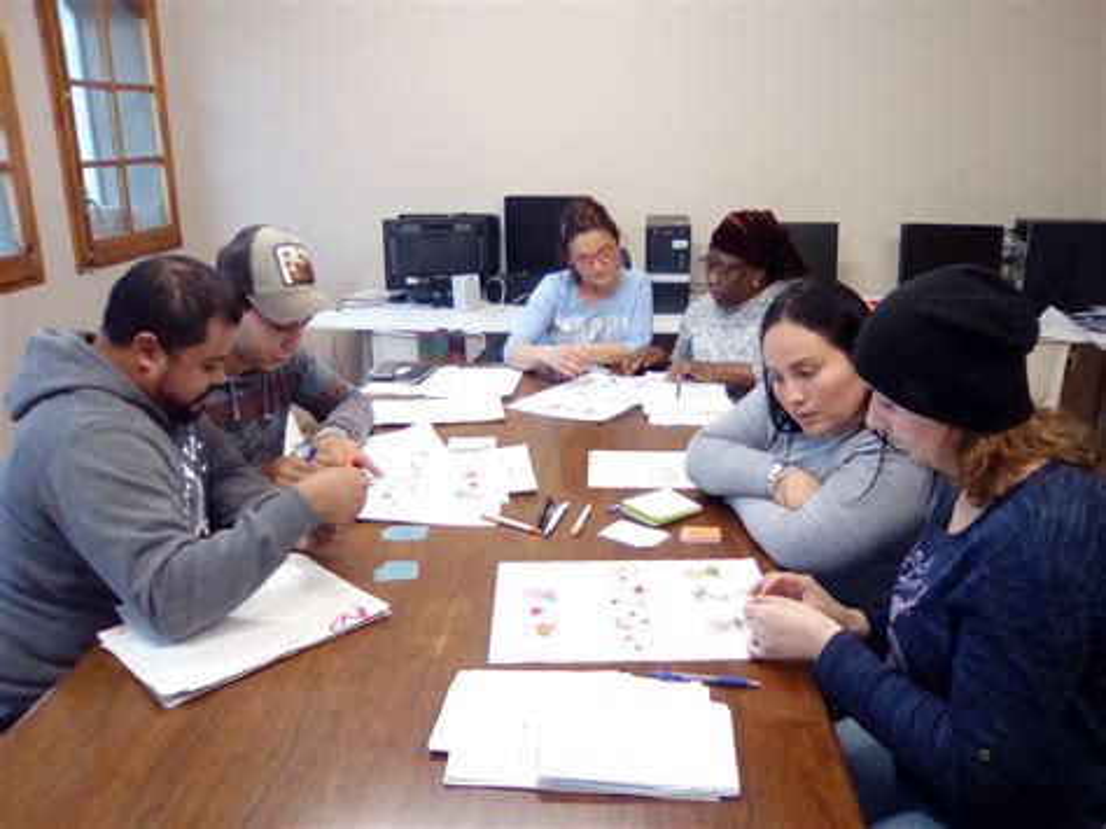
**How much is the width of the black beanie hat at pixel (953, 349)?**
0.2 meters

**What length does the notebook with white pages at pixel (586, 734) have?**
0.3 meters

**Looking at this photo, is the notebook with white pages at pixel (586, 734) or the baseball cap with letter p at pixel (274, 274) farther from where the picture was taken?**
the baseball cap with letter p

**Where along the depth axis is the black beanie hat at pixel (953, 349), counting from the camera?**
1.4 meters

